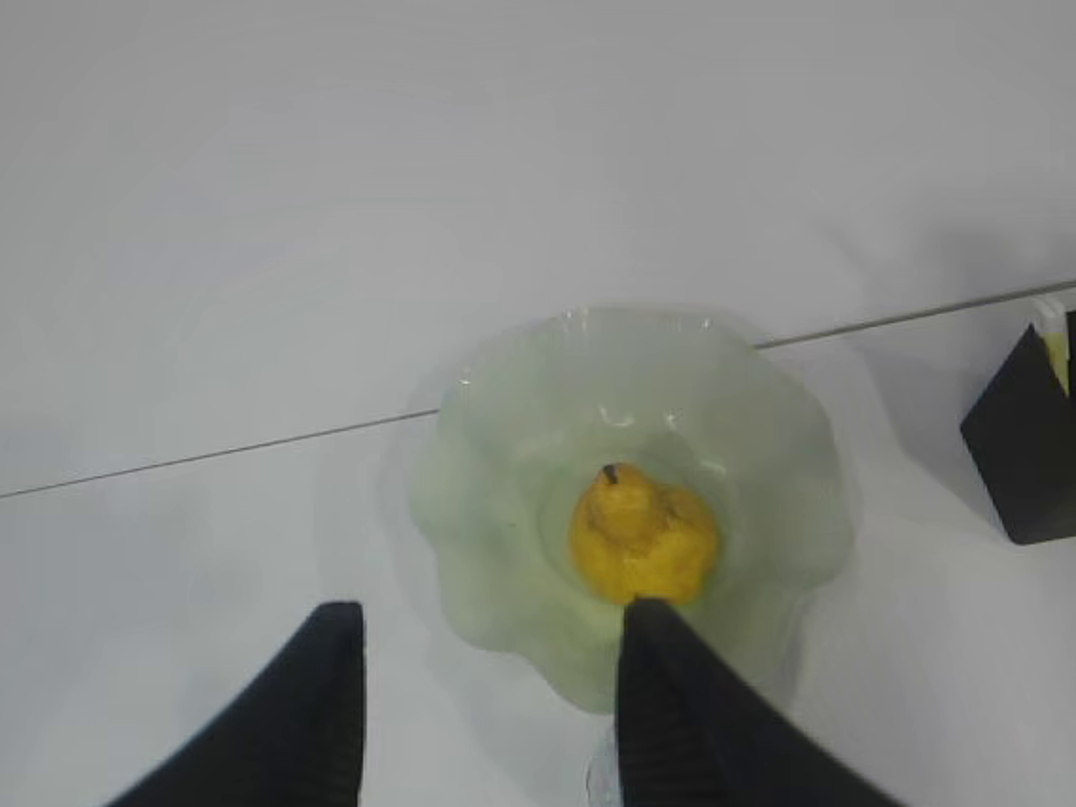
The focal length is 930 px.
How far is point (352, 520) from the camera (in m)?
0.543
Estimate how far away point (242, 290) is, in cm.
63.8
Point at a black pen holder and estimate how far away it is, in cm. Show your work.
Pixel: (1020, 429)
Edge pixels: (996, 372), (1070, 536)
Span in the image = sqrt((1070 - 996)^2 + (536 - 372)^2) = 180 px
True span: about 8.9 cm
Distance = focal length * true span / span in the image = 930 * 8.9 / 180 = 46.0 cm
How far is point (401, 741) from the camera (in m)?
0.480
